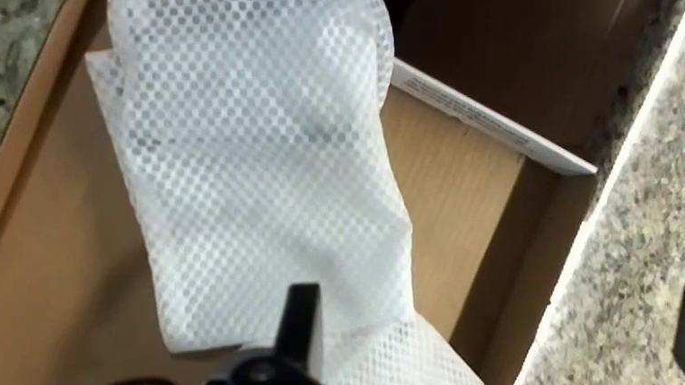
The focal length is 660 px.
What's the distance to the cloths seen at (259,146) from the camera position in millimetres? A rough figure will do. Answer: 356 mm
distance from point (444,338) to point (416,340) in millimetres? A rough figure will do. Answer: 68 mm
How far do you reckon point (331,315) is from the cloths seen at (259,146) in millimetres? A rough figure will do. Answer: 103 mm
Point (416,340) — depth in millimetres? A rough figure will do. Answer: 385 mm
Give me the direct distance from point (651,242) to point (56,189). [millimetres] A rough figure will do. Answer: 417 mm
What's the distance to point (444,338) from the camera position in millimetres? A rough figure will do. Answer: 446 mm
is point (651,242) more distant from the lens than point (56,189) Answer: yes
Along the viewing direction, how far away is point (2,114) in millimetres? A rough figure will do. Answer: 366 mm
